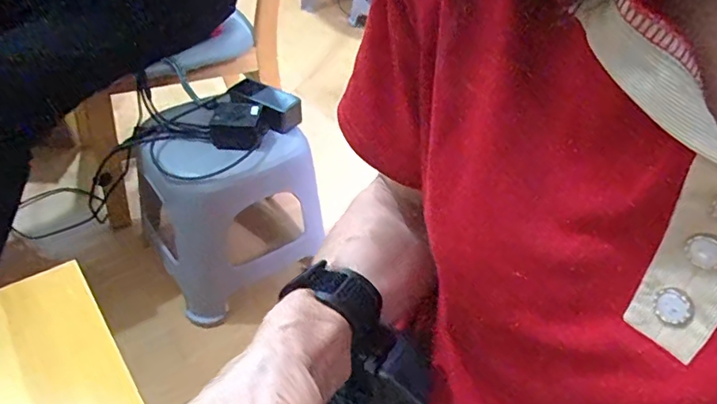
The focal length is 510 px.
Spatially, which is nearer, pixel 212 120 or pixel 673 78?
pixel 673 78

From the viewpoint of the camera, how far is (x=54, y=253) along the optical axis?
106.2 centimetres

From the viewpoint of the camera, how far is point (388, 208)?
35.3cm

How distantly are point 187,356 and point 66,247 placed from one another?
0.38 meters

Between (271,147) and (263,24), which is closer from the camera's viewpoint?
(271,147)

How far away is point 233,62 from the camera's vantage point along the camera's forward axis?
102.8 centimetres

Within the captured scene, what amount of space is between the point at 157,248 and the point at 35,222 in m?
0.28

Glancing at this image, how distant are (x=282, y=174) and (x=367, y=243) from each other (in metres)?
0.56

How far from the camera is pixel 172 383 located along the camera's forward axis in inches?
35.29

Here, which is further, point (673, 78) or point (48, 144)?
point (48, 144)

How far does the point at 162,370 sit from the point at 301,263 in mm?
305

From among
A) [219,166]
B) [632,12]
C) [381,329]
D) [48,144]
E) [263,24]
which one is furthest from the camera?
[48,144]

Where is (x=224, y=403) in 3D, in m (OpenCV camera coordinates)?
(-0.052, 0.079, 0.201)

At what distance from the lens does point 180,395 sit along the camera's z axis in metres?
0.89

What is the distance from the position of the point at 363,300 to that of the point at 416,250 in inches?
2.04

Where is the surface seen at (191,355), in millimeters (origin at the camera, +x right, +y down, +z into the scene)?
(-302, 277, 929)

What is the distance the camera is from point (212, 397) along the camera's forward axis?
0.674ft

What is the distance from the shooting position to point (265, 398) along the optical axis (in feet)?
0.67

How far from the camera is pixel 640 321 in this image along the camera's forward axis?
0.20 metres

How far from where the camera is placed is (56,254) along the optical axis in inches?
42.03

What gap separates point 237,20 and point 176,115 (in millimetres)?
247

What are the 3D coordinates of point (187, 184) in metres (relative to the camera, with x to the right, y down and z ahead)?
(-0.265, -0.028, 0.795)

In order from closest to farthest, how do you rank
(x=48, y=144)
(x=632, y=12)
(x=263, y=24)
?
1. (x=632, y=12)
2. (x=263, y=24)
3. (x=48, y=144)
